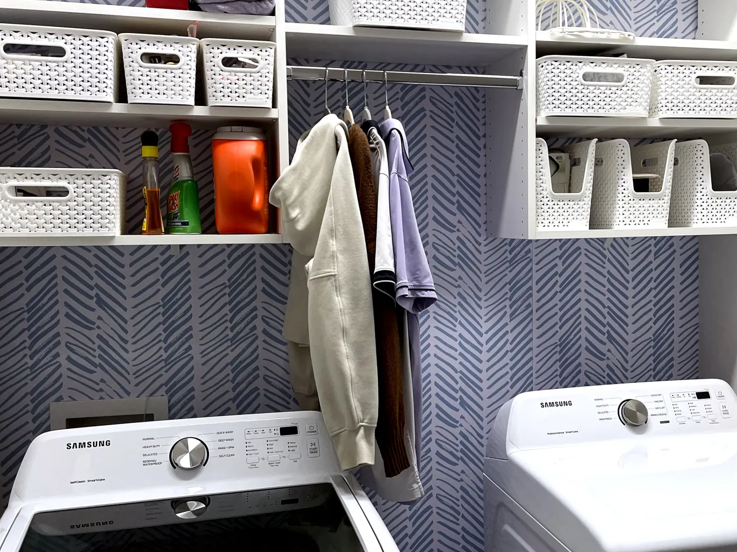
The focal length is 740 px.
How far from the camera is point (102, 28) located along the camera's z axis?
171 cm

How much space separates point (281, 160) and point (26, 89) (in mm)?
531

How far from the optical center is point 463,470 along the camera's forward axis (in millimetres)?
2127

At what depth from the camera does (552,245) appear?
215cm

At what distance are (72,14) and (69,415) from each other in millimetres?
962

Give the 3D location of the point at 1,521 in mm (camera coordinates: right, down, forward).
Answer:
(-708, 477, 1477)

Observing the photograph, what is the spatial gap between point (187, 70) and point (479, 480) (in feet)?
4.50

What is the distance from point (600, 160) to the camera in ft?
6.37

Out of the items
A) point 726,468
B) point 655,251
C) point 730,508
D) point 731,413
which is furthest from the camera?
point 655,251

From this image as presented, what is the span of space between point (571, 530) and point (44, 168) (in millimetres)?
1268

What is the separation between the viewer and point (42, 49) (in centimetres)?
170

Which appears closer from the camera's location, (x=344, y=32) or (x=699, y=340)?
(x=344, y=32)

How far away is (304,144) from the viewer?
1.63m

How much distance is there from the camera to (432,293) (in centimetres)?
159

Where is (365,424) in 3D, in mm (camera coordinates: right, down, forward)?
(-6, 320, 1583)

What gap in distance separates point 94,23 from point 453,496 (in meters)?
1.53

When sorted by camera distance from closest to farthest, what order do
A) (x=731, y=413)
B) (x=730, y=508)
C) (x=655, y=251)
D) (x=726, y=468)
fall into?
(x=730, y=508), (x=726, y=468), (x=731, y=413), (x=655, y=251)

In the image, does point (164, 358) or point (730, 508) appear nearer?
point (730, 508)

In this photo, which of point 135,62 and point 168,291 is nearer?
point 135,62

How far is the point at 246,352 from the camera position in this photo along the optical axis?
1.99 metres

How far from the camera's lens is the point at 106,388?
193 centimetres

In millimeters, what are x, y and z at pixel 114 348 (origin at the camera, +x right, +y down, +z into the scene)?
(-648, 186, 1930)

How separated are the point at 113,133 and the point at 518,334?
123 centimetres
